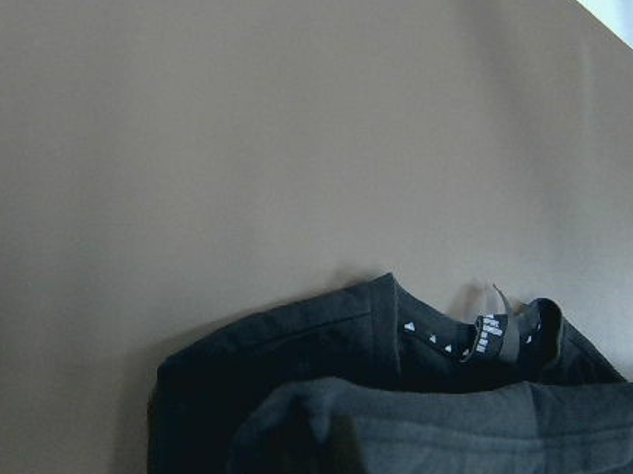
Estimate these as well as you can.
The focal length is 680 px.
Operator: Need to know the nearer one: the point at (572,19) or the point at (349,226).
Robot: the point at (349,226)
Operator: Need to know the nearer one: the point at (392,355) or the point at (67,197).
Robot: the point at (67,197)
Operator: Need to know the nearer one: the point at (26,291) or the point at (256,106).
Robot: the point at (26,291)
